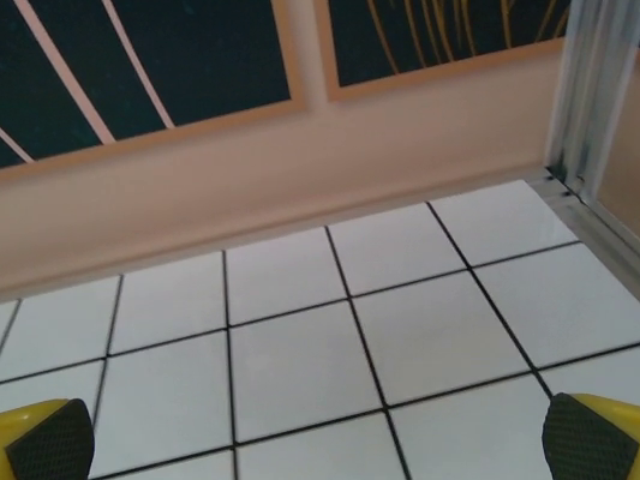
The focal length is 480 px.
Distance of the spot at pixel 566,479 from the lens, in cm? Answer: 8.6 cm
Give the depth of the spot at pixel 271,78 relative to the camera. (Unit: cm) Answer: 40.6 cm
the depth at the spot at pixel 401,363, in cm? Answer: 33.1 cm
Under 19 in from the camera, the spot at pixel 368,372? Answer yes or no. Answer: Yes
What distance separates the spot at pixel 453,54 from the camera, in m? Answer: 0.425 m
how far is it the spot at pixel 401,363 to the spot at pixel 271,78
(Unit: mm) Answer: 256 mm
